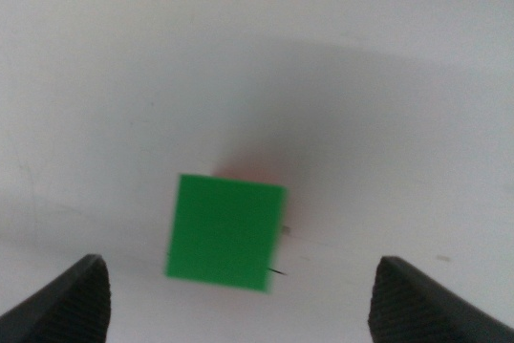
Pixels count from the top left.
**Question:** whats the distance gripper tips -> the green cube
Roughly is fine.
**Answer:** Looks like 4 in.

